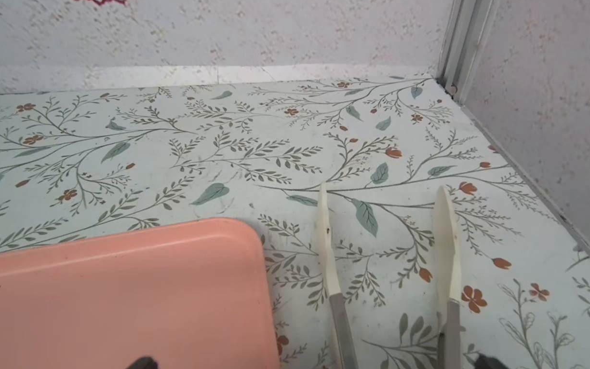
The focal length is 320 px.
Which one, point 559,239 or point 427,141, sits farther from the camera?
point 427,141

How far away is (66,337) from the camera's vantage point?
7.54 inches

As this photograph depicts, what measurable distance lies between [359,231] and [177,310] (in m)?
0.134

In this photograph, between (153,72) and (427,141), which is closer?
(427,141)

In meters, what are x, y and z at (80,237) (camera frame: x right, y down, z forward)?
(-0.157, 0.037, 0.251)

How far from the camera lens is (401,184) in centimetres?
28.1

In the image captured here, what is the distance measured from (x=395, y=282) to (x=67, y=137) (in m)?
0.343

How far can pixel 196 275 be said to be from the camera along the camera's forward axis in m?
0.217

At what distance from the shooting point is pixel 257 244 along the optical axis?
220 millimetres

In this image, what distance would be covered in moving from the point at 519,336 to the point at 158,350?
208 millimetres

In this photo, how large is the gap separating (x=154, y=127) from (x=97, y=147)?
0.183ft

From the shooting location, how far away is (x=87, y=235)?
25.3 centimetres

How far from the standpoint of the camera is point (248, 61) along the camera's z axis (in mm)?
465

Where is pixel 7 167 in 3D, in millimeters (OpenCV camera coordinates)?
(-257, -14, 314)

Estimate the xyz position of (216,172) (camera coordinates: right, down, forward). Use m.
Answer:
(-0.070, -0.010, 0.301)

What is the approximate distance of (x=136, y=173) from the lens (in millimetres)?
303

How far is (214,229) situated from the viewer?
0.238 metres

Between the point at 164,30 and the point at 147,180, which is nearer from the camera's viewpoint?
the point at 147,180

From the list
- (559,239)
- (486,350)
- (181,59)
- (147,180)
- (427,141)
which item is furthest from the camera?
(181,59)

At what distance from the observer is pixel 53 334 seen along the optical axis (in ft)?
0.636

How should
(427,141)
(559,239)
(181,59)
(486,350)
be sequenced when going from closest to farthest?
(486,350)
(559,239)
(427,141)
(181,59)

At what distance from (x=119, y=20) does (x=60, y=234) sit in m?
0.285

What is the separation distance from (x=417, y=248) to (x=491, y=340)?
70 mm
